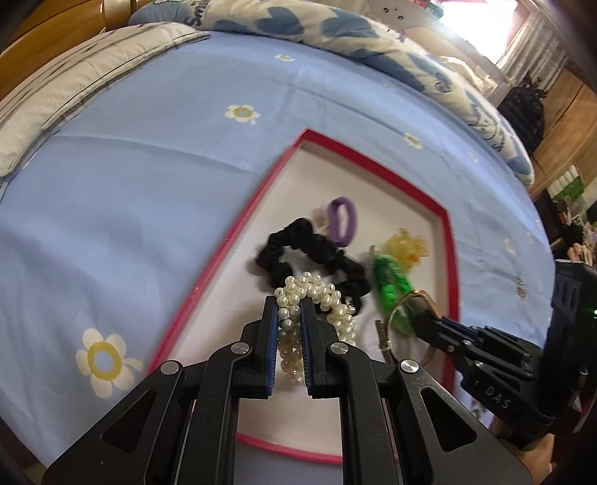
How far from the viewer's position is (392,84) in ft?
1.777

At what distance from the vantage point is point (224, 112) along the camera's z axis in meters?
0.255

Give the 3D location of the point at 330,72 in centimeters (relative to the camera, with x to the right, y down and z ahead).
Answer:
(10.1, -41.4, 43.0)

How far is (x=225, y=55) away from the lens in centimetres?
36.0

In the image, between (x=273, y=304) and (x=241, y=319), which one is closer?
(x=273, y=304)

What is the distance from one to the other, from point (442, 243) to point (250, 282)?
0.230m

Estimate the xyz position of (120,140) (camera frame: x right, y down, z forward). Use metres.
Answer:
(-0.192, -0.121, 0.192)

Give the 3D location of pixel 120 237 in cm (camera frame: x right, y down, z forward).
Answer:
(-13.1, -0.6, 14.7)

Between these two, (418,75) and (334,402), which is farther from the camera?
(418,75)

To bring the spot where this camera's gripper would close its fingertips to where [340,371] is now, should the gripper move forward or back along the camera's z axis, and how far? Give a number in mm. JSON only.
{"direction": "back", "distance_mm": 62}

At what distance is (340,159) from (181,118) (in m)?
0.203

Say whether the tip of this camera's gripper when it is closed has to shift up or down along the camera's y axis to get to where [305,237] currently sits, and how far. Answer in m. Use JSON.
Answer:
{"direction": "up", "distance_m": 0.041}

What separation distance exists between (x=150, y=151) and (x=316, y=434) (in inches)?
11.43

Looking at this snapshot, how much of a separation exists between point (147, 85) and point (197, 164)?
0.238 m

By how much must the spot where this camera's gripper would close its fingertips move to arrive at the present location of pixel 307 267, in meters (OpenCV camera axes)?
(0.016, -0.018, 0.048)

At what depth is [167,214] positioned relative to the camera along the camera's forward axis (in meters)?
0.169

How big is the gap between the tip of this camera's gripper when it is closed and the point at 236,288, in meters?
0.044

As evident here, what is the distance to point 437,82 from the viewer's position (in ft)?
1.741

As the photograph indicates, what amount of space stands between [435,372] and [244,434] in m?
0.170

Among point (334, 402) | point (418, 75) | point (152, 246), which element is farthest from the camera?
point (418, 75)

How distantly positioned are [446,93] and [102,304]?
1.012 metres

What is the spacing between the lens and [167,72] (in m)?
0.286

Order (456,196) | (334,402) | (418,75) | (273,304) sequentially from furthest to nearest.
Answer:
1. (418,75)
2. (456,196)
3. (334,402)
4. (273,304)

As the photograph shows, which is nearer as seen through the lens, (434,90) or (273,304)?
(273,304)

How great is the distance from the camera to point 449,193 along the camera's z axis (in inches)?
12.53

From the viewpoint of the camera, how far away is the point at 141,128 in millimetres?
208

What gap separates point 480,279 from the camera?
24.7 cm
